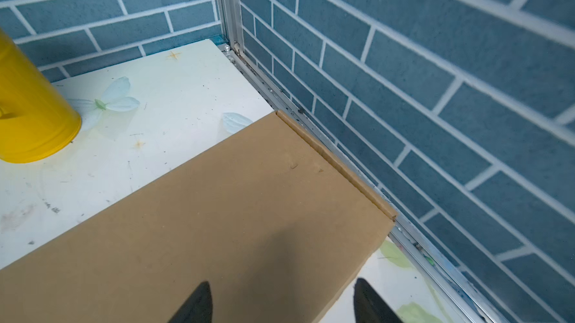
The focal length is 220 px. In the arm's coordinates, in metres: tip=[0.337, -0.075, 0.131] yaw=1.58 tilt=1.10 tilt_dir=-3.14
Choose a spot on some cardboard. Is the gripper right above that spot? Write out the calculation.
Cardboard: pixel (257, 220)
Spot straight below the gripper: (276, 308)
Error right in the picture ≈ -0.014 m
Error up in the picture ≈ 0.057 m
Picture right, in the arm's axes = (cos(yaw), sin(yaw)) = (cos(1.58), sin(1.58)) = (-0.009, 1.000)
Picture up, in the arm's axes = (-sin(yaw), cos(yaw)) = (-1.000, -0.009)
Move = error right × picture right + error up × picture up = -0.014 × (-0.009, 1.000) + 0.057 × (-1.000, -0.009) = (-0.057, -0.015) m
Target = tip + move = (0.337, -0.075) + (-0.057, -0.015) = (0.280, -0.090) m
Length of the move = √((-0.057)² + (-0.015)²) = 0.059 m
Lined up (within 0.02 m)? 0.059 ≥ 0.02, so no
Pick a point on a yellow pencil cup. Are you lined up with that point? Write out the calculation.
Yellow pencil cup: pixel (20, 119)
Spot straight below the gripper: (276, 308)
Error right in the picture ≈ -0.271 m
Error up in the picture ≈ 0.160 m
Picture right, in the arm's axes = (cos(yaw), sin(yaw)) = (cos(1.58), sin(1.58)) = (-0.009, 1.000)
Picture up, in the arm's axes = (-sin(yaw), cos(yaw)) = (-1.000, -0.009)
Move = error right × picture right + error up × picture up = -0.271 × (-0.009, 1.000) + 0.160 × (-1.000, -0.009) = (-0.158, -0.272) m
Target = tip + move = (0.337, -0.075) + (-0.158, -0.272) = (0.179, -0.347) m
Length of the move = √((-0.158)² + (-0.272)²) = 0.315 m
Lined up (within 0.02 m)? 0.315 ≥ 0.02, so no
